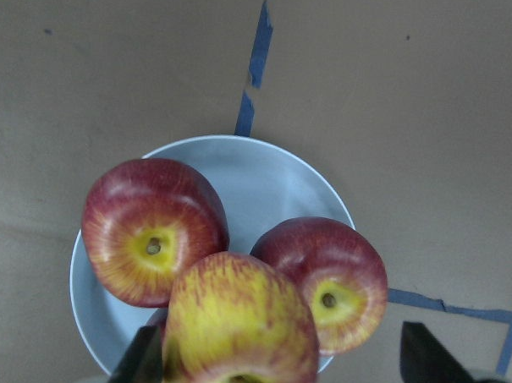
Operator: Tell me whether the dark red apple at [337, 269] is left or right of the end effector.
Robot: The answer is right.
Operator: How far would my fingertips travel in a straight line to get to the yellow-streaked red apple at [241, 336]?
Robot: Close to 2.7 centimeters.
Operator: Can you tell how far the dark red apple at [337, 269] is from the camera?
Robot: About 20.1 centimeters from the camera.
